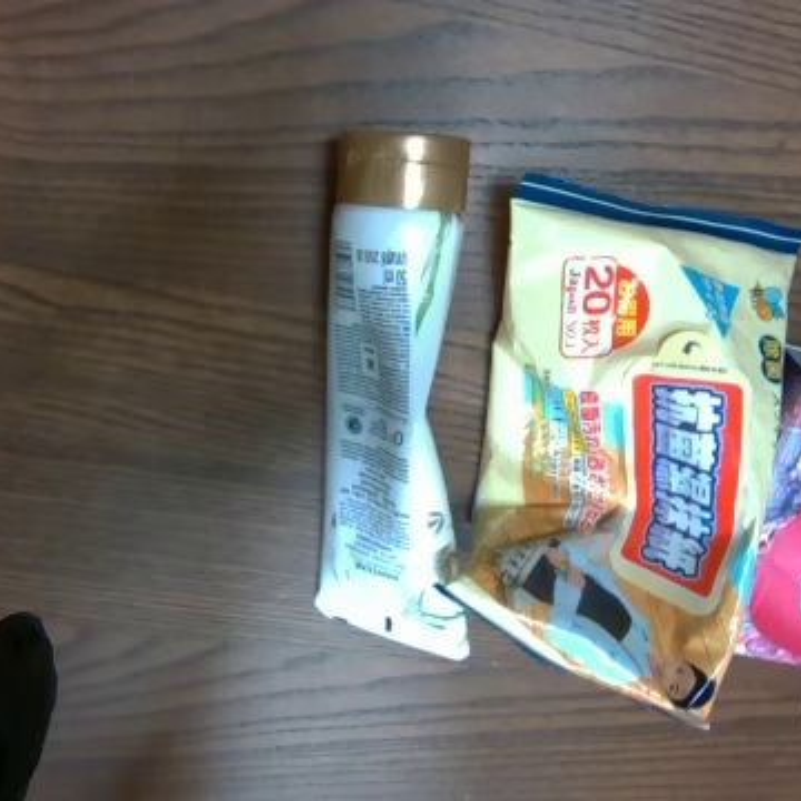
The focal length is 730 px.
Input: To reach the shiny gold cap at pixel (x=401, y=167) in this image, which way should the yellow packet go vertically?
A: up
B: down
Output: A: up
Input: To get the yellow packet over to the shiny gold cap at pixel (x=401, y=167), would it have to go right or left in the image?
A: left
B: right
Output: A: left
